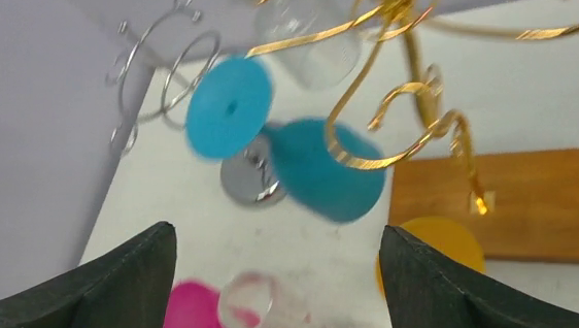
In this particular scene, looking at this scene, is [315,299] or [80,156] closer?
[315,299]

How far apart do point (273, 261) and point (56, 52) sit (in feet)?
1.88

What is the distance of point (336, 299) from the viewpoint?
54.8 centimetres

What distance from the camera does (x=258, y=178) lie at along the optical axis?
0.68m

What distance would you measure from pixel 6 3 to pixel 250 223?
1.846 feet

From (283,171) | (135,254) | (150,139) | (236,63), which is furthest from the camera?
(150,139)

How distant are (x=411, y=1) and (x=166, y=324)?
1.217 ft

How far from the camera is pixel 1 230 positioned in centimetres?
73.4

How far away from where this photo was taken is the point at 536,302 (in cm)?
8.1

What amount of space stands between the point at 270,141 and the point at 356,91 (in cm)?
35.8

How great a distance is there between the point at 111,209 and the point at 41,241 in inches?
5.20

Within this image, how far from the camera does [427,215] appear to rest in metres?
0.52

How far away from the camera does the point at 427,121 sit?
34.2 centimetres

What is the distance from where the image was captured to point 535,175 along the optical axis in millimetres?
480

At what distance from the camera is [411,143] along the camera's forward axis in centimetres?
59.6

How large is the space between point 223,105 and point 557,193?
366mm

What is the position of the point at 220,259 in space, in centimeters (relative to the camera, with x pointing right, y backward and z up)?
(-10.3, -66.8, -14.3)

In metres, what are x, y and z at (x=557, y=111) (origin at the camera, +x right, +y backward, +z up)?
(0.311, -0.519, 0.060)

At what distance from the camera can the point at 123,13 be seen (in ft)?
2.77

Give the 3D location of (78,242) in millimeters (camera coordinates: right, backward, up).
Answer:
(-407, -852, -152)

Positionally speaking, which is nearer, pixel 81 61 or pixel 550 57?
pixel 550 57

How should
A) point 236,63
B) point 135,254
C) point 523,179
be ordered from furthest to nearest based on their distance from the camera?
point 523,179, point 236,63, point 135,254

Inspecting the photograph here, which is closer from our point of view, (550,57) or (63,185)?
(550,57)
